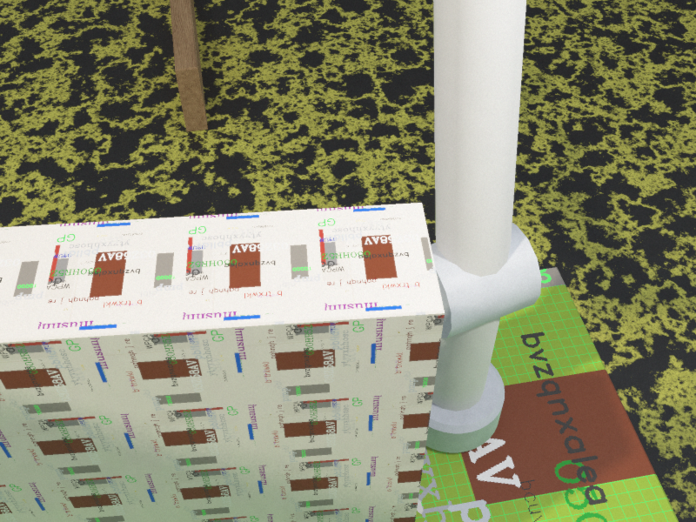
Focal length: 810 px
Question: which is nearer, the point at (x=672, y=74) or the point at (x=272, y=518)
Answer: That would be the point at (x=272, y=518).

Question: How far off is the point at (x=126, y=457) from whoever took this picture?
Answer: The camera is 34.8 cm from the point at (x=126, y=457).

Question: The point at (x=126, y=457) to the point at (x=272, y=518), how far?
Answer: 9.3 cm or so.

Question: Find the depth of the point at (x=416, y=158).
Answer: Close to 222.1 cm.

